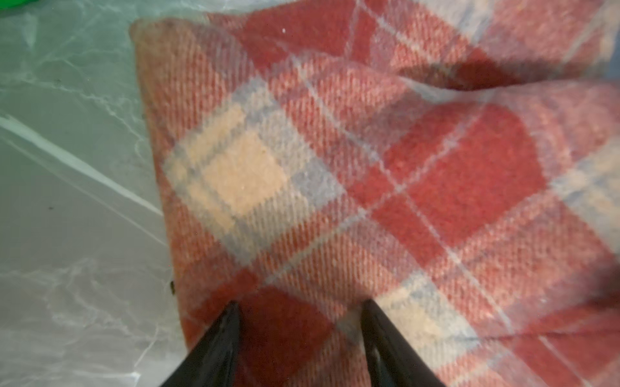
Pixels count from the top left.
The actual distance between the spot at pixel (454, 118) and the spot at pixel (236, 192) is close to 9 cm.
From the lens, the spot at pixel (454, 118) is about 8 cm away.
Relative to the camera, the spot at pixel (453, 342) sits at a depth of 9 cm.
